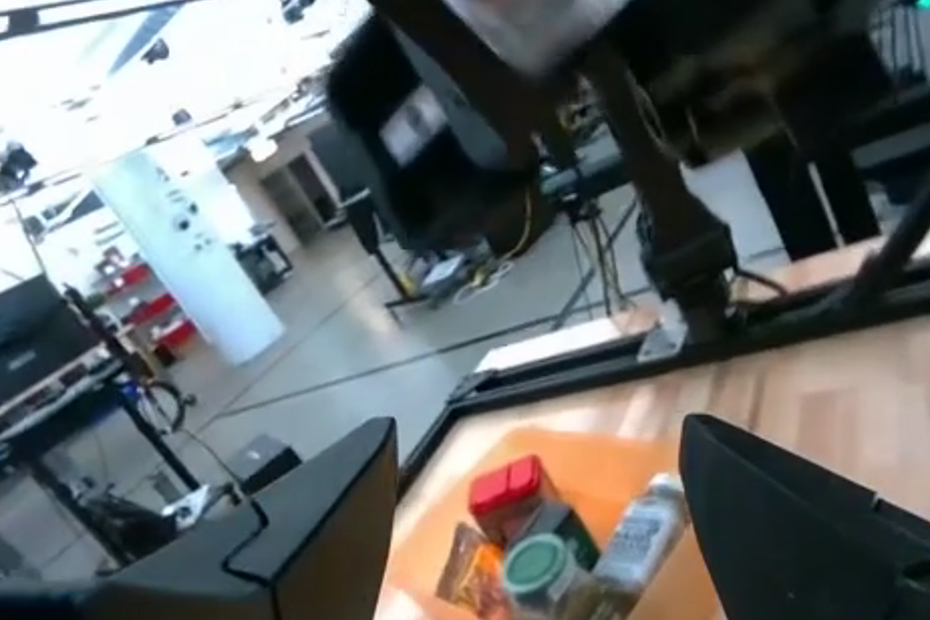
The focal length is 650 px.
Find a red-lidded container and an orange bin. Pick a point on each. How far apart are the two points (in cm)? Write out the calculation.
Red-lidded container: at (512, 490), depth: about 51.1 cm
Orange bin: at (602, 466), depth: about 56.3 cm
Gap across the image: about 8.1 cm
Depth gap = 56.3 - 51.1 = 5.2 cm
Distance = sqrt(gap across the image^2 + depth gap^2) = sqrt(8.1^2 + 5.2^2) = 9.6 cm
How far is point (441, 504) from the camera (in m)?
0.59
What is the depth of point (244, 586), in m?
0.06
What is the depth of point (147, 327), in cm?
539.4
